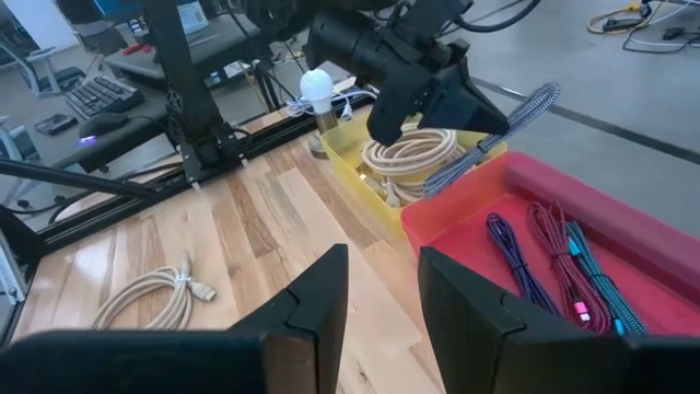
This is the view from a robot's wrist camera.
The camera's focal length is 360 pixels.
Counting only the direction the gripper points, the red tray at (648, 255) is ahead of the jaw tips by 0.212 m.
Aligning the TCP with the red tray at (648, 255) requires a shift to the right.
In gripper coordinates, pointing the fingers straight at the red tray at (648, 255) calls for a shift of 0.279 m right and 0.118 m down.
